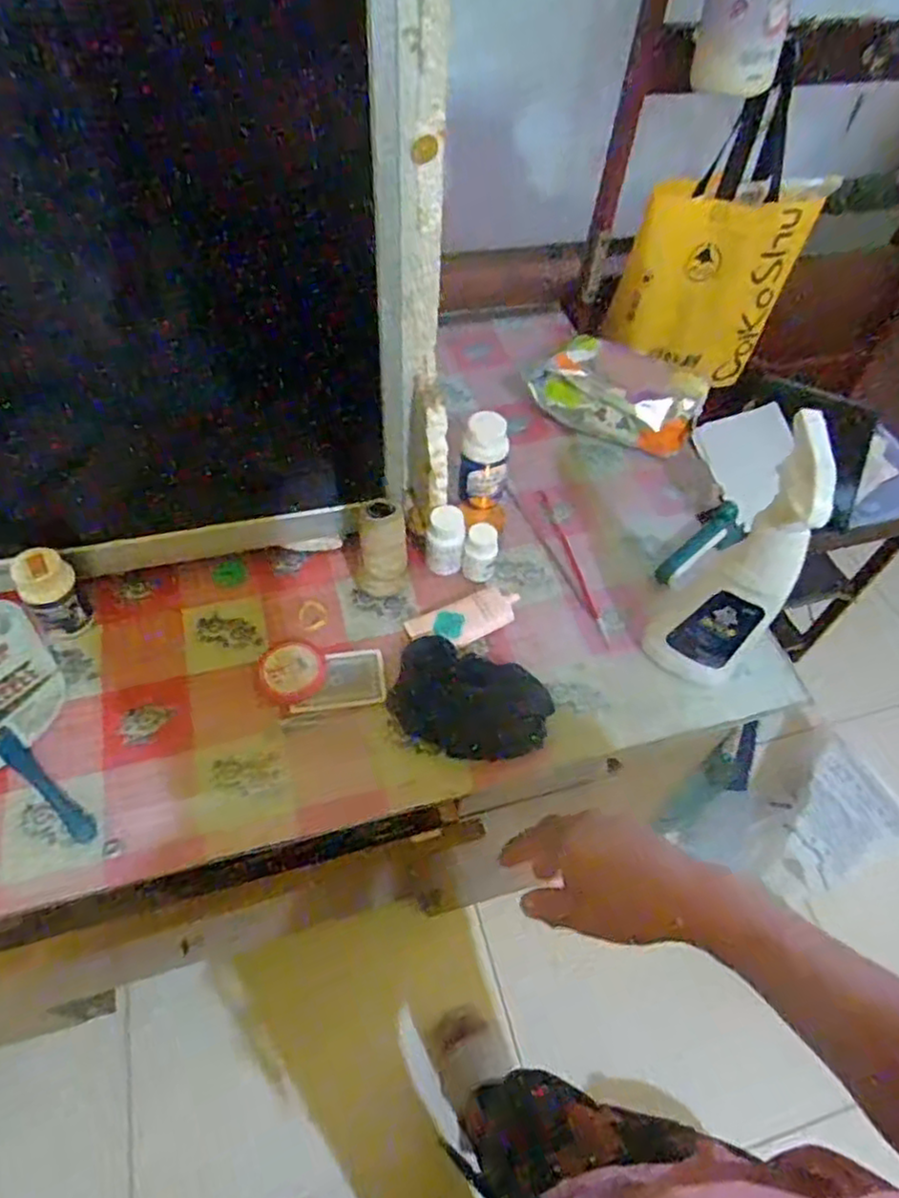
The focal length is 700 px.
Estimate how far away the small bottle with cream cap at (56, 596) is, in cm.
62.5
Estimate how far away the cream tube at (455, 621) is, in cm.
67.4
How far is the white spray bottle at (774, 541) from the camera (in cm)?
57.3
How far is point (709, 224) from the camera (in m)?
0.925
